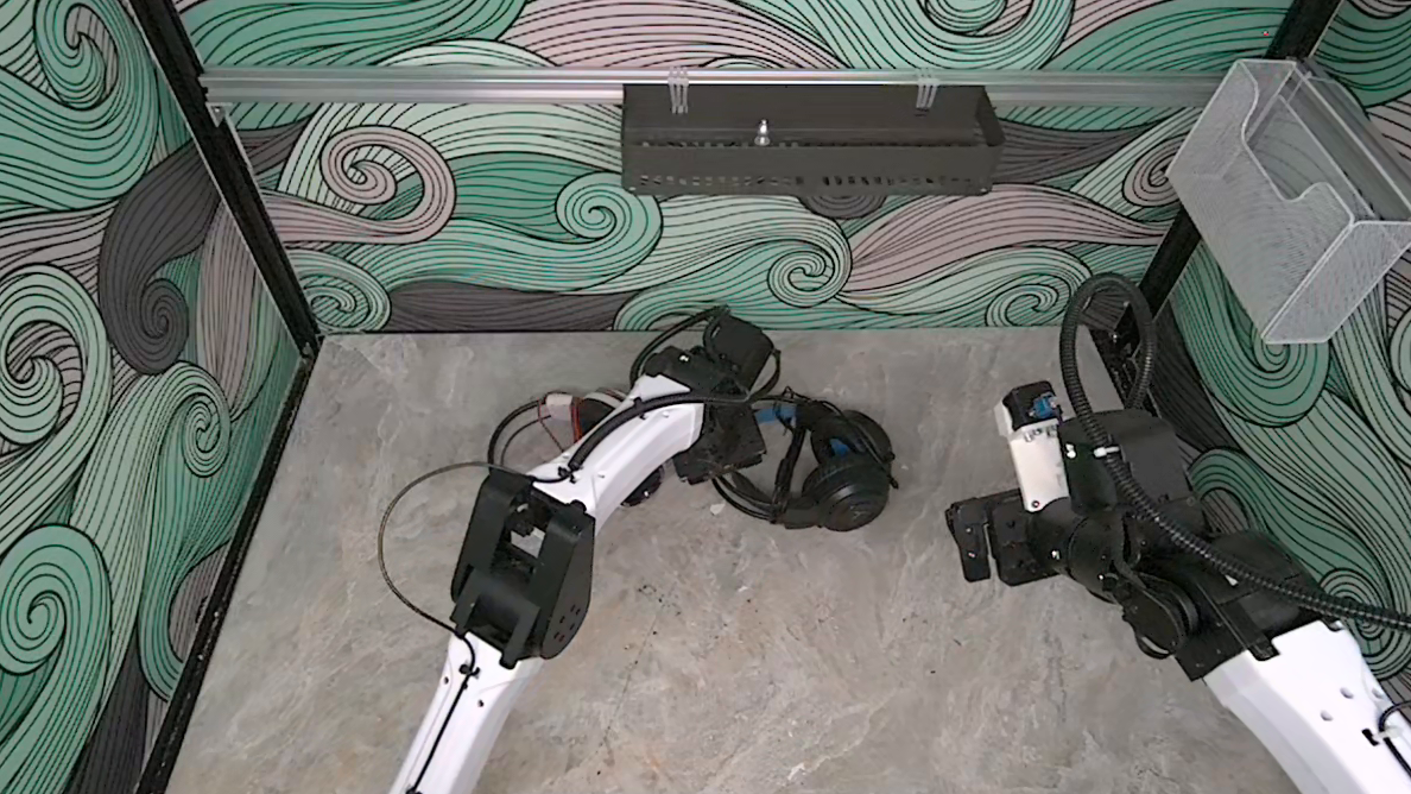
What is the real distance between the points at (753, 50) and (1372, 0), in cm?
61.7
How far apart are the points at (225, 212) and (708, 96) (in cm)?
62.1
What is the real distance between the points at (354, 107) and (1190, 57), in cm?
96.8
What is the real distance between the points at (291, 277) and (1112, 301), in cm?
117.4
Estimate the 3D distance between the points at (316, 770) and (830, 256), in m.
0.880
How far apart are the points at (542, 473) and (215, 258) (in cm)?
65.4
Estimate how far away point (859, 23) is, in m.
0.950
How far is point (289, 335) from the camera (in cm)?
124.7
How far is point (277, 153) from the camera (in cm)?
106.2
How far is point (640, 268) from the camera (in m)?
1.202
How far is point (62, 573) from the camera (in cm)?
79.4
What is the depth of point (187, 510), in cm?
98.9
